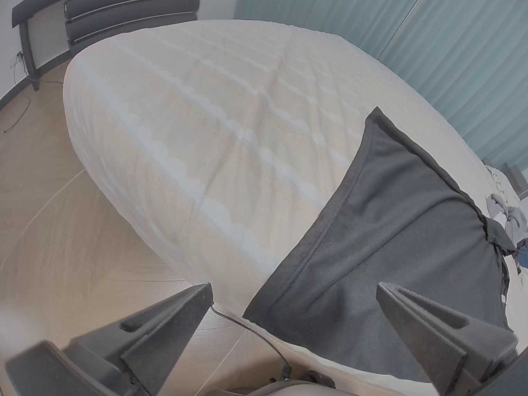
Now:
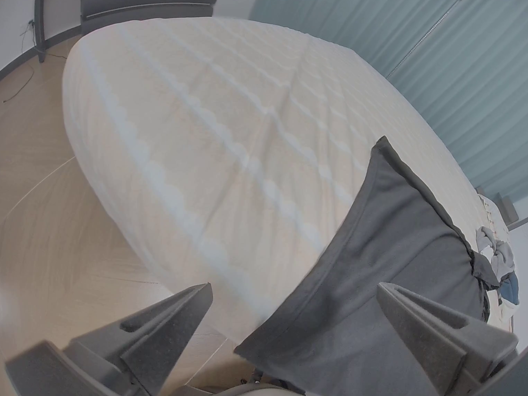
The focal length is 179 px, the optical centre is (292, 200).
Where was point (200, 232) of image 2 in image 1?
[202, 195]
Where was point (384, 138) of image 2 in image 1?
[376, 108]
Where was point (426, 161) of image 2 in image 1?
[424, 131]
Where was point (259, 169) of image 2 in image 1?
[254, 138]
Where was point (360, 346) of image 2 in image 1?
[373, 303]
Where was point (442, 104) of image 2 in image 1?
[437, 79]
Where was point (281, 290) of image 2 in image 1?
[284, 245]
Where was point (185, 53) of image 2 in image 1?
[176, 53]
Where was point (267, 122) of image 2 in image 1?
[258, 100]
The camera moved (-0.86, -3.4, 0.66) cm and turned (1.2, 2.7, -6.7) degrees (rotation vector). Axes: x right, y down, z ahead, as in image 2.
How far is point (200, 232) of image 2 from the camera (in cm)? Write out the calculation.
Same point in image 1: (202, 195)
Lens distortion: too large to triangulate
Depth by eye ≈ 12.5 cm
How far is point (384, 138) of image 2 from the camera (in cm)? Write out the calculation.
Same point in image 1: (376, 108)
Lens distortion: too large to triangulate
Depth by eye ≈ 33.0 cm
